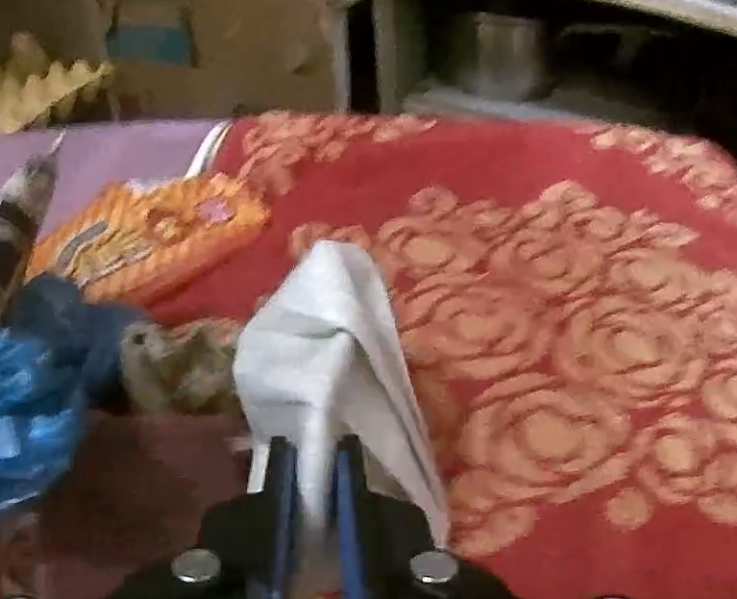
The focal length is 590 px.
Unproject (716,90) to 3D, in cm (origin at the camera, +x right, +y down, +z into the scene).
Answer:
(46.8, -27.2, 65.3)

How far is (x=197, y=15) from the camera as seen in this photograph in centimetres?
61.4

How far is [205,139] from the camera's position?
340mm

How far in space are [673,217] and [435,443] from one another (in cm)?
19.3

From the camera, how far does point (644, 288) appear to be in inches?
9.60

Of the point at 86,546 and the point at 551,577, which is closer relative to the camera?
the point at 86,546

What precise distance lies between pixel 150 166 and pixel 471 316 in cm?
20.9

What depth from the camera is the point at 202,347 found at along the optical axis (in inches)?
6.04

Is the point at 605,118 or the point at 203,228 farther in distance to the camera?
the point at 605,118

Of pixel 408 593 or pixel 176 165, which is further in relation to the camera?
pixel 176 165

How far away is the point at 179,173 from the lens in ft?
1.042

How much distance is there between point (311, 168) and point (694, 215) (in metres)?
0.213

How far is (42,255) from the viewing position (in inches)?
9.30

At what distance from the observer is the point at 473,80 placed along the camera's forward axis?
0.753 metres

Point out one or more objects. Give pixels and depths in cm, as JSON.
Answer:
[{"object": "white rag", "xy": [338, 340], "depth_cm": 12.4}]

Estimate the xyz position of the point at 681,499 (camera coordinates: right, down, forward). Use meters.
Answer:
(0.104, 0.064, 0.166)

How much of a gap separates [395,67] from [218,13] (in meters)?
0.230

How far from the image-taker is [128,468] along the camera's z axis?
12.7cm
